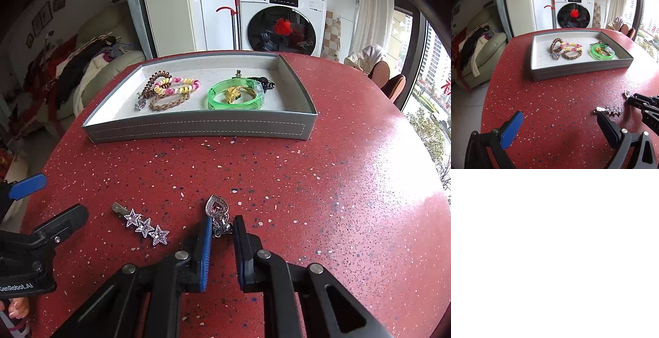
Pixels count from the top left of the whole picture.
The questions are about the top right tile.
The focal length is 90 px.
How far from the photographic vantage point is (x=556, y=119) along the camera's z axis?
5.58 inches

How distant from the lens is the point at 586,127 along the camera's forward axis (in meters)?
0.13

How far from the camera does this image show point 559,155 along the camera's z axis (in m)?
0.10

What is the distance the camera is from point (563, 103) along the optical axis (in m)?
0.16

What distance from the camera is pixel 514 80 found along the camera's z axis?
8.15 inches

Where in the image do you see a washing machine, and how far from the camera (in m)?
(573, 14), 0.949 m

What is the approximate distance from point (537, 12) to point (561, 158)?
1.42 meters

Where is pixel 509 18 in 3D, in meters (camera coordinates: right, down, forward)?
(-0.535, -0.755, 0.692)

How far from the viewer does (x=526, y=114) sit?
0.498ft

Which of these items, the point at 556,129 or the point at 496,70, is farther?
the point at 496,70

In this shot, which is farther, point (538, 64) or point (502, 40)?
point (502, 40)

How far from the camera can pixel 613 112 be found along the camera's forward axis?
0.13m

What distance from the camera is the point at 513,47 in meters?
0.33

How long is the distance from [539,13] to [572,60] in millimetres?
1212

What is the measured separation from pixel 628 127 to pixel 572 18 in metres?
1.38

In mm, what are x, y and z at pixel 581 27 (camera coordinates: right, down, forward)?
(397, -886, 1121)

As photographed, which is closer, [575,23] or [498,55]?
[498,55]

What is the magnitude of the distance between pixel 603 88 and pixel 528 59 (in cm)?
22.3
